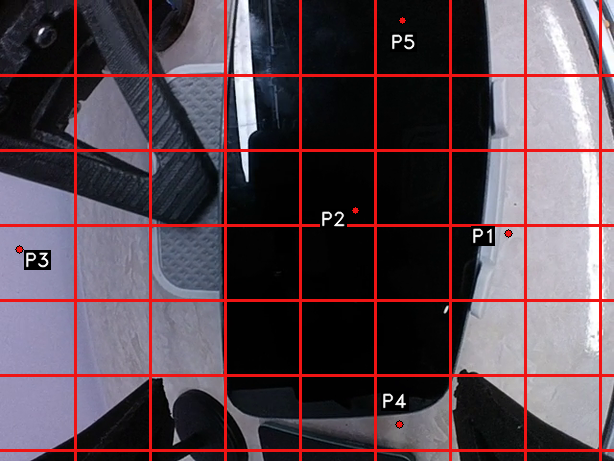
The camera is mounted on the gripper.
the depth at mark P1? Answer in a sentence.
The camera is 0.175 metres from mark P1.
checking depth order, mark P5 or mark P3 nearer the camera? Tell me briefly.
Mark P5, it seems.
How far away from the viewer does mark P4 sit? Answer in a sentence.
I'd say 0.215 metres.
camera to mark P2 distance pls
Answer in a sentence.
Mark P2 sits about 0.077 metres away.
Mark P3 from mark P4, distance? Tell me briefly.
Best guess: 0.616 metres.
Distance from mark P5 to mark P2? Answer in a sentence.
It comes to 0.048 metres.
